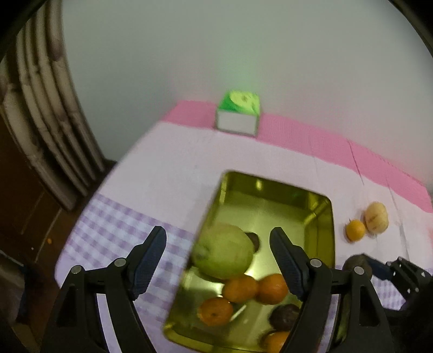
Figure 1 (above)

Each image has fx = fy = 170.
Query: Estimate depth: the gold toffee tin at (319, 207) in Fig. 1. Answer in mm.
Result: 231
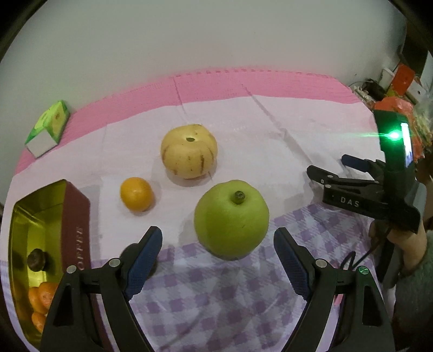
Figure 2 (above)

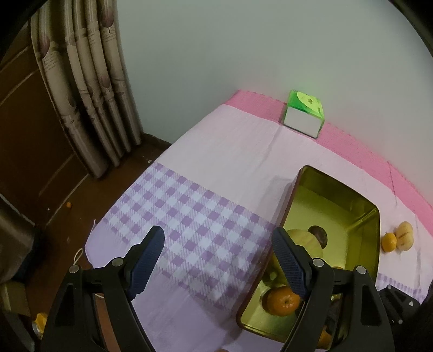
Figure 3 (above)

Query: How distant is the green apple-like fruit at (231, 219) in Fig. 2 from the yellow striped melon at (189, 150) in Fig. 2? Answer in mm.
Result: 84
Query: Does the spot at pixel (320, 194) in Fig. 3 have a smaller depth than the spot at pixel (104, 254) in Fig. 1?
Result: No.
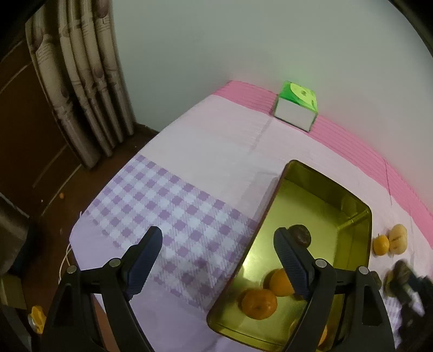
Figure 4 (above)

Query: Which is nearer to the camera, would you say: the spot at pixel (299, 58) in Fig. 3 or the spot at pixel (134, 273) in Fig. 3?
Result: spot at pixel (134, 273) in Fig. 3
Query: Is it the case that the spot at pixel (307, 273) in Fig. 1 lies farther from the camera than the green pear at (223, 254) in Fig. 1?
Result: No.
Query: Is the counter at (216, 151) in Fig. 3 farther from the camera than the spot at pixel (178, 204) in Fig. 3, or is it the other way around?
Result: counter at (216, 151) in Fig. 3
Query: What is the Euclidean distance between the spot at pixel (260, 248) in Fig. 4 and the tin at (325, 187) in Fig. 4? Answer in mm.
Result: 137
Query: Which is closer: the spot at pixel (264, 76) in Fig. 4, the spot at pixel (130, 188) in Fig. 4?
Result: spot at pixel (130, 188) in Fig. 4
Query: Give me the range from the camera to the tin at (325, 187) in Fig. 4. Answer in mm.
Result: 218
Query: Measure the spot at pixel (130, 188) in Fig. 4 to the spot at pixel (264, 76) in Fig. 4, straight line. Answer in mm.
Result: 452
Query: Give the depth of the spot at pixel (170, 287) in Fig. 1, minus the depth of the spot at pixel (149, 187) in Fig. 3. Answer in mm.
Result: -69
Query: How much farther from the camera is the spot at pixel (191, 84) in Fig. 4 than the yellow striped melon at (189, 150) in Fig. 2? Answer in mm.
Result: 390
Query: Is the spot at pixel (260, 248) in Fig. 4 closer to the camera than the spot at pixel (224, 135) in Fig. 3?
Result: Yes.
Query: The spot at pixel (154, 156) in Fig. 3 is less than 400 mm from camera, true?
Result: No.
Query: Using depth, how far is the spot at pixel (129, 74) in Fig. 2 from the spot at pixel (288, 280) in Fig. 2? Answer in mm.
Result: 494
